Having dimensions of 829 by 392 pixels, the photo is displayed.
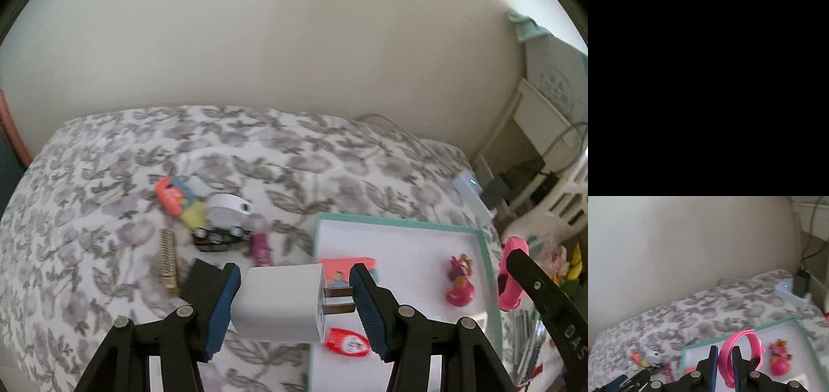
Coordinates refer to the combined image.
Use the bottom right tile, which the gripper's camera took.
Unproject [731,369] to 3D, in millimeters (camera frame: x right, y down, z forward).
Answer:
(19, 66, 98)

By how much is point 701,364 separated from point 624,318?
2.503ft

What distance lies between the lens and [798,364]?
0.622 feet

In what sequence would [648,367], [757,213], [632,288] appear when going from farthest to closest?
[632,288] → [757,213] → [648,367]

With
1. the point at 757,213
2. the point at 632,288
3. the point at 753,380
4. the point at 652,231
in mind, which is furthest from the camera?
the point at 632,288

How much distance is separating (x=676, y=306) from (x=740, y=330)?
291 mm

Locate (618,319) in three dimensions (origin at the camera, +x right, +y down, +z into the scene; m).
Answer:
(-0.576, 0.132, 0.661)

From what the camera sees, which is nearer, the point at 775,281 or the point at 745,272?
the point at 775,281

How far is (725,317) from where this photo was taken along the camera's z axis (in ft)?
1.23

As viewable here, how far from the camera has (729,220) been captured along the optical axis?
415 mm

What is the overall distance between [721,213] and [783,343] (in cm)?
44.5

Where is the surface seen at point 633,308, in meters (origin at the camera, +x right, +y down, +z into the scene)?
(-0.405, 0.061, 0.617)

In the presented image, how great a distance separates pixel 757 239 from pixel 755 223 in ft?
0.21

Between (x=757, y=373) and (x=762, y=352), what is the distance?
66mm

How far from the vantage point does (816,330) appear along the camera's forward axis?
227 mm

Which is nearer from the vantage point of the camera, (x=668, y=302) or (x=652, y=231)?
(x=652, y=231)

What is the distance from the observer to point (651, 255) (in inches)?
18.99

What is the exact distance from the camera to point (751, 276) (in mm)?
525

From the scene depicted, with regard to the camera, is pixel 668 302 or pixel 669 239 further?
pixel 668 302

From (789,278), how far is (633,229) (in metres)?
0.63

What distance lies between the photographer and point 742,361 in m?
0.09

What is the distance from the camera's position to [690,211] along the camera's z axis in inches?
15.64

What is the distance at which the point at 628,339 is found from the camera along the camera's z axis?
0.49m
